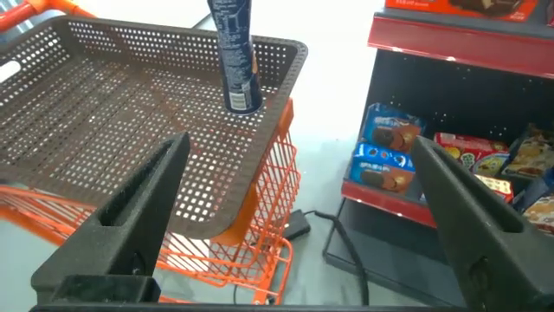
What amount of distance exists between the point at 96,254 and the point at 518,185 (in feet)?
2.394

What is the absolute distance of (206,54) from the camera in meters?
0.497

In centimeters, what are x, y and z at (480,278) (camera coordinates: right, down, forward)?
(5.9, 3.5, 8.1)

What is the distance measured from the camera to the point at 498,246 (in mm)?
75

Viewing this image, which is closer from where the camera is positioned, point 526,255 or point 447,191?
point 526,255

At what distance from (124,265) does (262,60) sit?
0.433m

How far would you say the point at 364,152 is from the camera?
612mm

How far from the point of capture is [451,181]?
0.096 meters

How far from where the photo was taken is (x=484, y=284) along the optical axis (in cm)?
8.0

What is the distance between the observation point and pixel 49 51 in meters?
0.521

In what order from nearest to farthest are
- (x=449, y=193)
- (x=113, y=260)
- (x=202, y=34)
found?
(x=113, y=260), (x=449, y=193), (x=202, y=34)

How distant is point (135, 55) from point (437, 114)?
0.659 meters

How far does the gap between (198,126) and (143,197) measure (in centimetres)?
37.0

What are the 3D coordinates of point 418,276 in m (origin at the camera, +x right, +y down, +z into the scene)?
(0.425, 0.350, 0.837)

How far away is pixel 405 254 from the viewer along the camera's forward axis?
2.885 feet

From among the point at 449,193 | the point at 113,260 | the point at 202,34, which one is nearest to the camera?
the point at 113,260

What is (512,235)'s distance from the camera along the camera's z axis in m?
0.076

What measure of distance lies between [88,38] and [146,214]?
1.965 ft

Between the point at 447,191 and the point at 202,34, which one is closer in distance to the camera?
the point at 447,191

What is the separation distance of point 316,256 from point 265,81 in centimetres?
66.4

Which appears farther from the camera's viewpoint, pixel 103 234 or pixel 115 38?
pixel 115 38

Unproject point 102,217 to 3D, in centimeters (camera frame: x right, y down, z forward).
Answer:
(-5.1, 1.7, 8.2)

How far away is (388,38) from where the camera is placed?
385 millimetres
